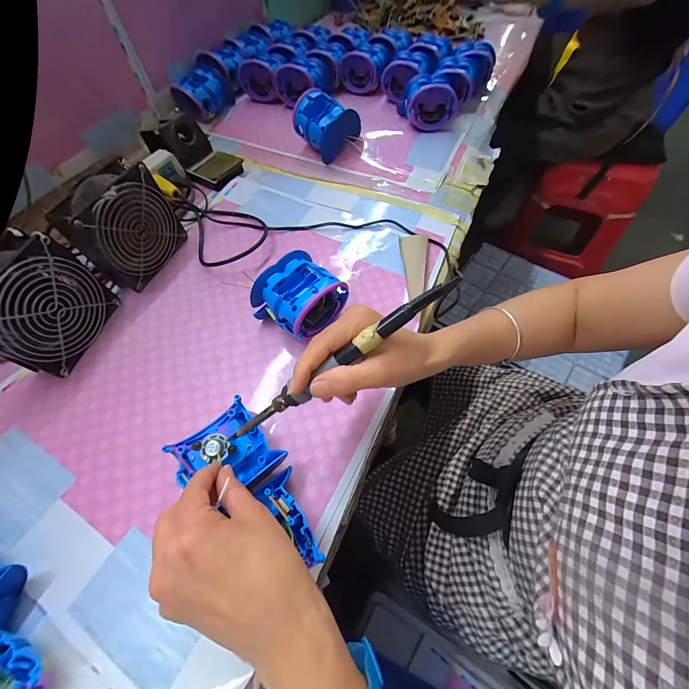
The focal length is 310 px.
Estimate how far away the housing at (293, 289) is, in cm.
36.4
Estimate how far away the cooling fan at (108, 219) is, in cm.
40.1
